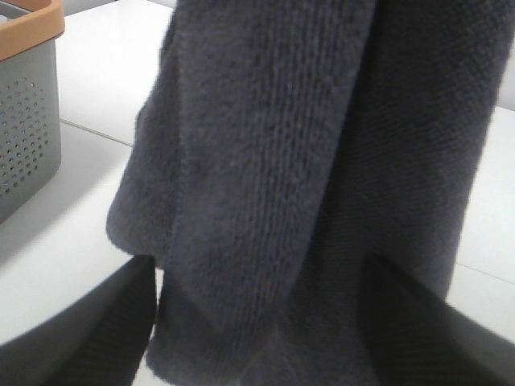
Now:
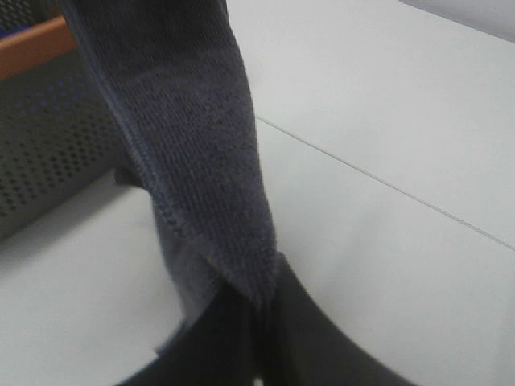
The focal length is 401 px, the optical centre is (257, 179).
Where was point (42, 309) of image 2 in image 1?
out of view
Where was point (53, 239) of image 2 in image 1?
out of view
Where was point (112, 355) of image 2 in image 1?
out of view
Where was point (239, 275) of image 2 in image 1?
on the gripper
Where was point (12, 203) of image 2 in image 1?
out of view
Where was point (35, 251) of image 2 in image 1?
out of view
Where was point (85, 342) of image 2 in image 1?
out of view
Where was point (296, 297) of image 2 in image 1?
on the gripper
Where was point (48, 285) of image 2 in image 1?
out of view
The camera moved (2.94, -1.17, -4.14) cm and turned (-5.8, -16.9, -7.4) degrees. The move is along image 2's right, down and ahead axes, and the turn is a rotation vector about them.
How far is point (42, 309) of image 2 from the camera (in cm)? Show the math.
In image 1: out of view, so can't triangulate
Depth ≈ 37.2 cm
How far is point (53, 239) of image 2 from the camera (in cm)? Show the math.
In image 1: out of view, so can't triangulate
Depth ≈ 42.1 cm
